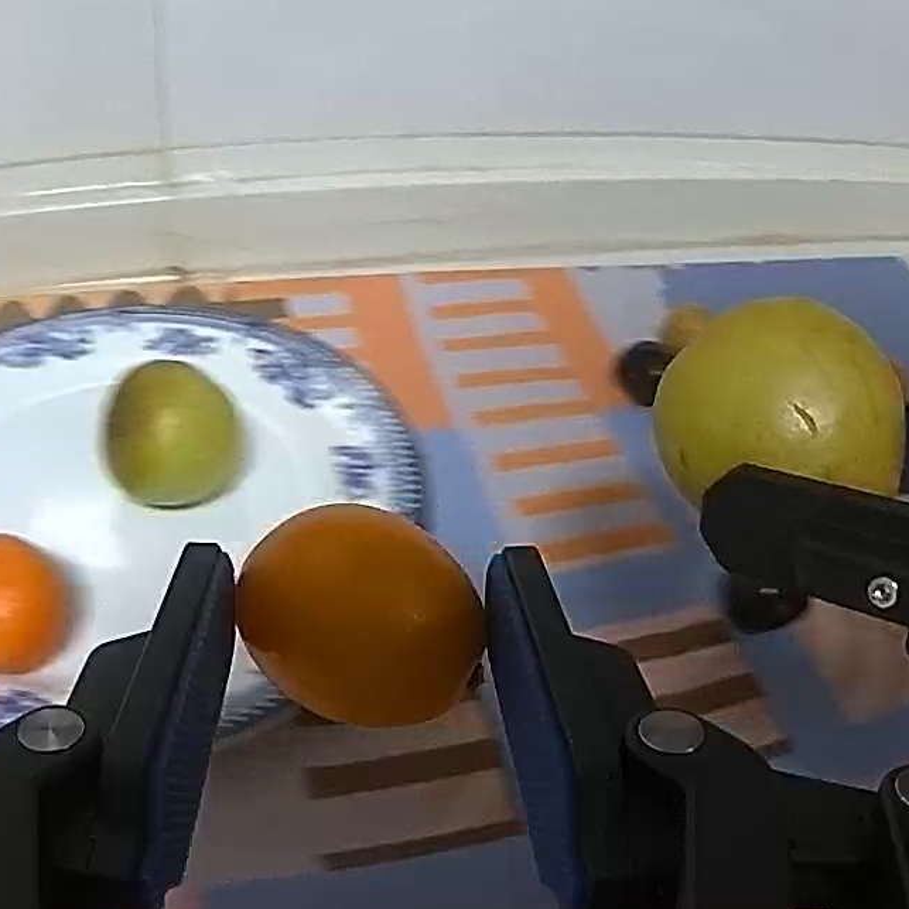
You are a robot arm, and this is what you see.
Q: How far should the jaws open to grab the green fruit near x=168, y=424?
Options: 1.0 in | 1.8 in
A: 1.8 in
